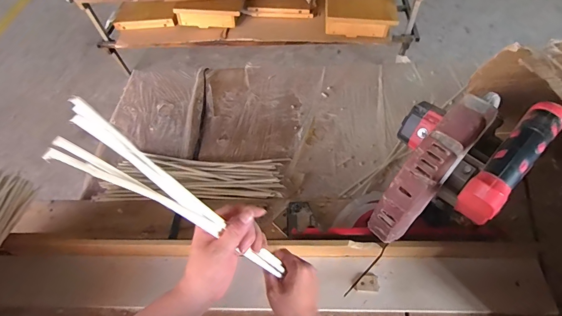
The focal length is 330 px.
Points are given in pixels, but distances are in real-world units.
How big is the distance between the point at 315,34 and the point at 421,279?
6.059 feet

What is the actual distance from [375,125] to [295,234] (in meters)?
0.526

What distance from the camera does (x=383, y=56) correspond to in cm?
231.2

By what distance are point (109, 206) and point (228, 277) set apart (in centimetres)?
57.3

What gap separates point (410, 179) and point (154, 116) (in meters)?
0.895

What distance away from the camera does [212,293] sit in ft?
1.354

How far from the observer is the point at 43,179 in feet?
5.997

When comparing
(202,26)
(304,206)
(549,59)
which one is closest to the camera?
(549,59)

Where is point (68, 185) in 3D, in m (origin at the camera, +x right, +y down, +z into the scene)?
(-1.172, 0.153, 1.842)

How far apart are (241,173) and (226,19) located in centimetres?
145.3

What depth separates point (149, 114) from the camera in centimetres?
109.0

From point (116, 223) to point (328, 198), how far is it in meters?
0.548

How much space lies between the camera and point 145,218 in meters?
0.847

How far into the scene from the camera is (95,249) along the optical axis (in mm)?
646

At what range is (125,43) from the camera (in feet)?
6.974

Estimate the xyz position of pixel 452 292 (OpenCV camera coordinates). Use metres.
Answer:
(0.312, 0.245, 0.608)

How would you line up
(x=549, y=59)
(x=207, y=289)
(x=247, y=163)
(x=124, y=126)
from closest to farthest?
1. (x=207, y=289)
2. (x=549, y=59)
3. (x=247, y=163)
4. (x=124, y=126)

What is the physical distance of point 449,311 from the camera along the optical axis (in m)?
0.588

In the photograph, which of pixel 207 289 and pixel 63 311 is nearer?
pixel 207 289

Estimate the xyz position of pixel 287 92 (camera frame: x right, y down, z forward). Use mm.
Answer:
(20, -223, 1134)

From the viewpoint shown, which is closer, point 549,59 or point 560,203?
point 549,59

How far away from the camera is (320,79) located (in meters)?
1.176

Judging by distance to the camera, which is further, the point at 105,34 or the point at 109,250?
the point at 105,34
